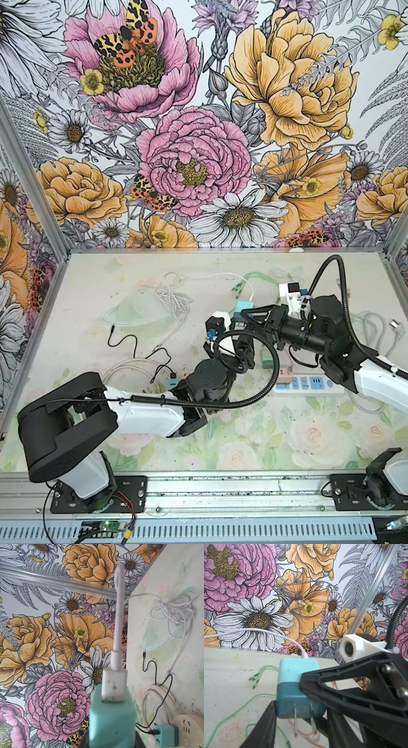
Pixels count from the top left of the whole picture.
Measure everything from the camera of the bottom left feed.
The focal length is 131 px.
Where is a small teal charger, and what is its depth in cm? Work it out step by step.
Pixel: (166, 735)
Endpoints: (155, 736), (178, 734)
Span in pixels = √((178 − 155)² + (736 − 734)²) = 23 px
True span ≈ 5.2 cm
Depth = focal length × true span / span in pixels = 131 × 5.2 / 23 = 29.6 cm
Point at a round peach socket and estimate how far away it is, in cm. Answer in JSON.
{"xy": [197, 742], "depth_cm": 24.6}
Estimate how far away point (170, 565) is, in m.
0.401
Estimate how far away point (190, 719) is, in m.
0.265
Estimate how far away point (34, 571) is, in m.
0.640
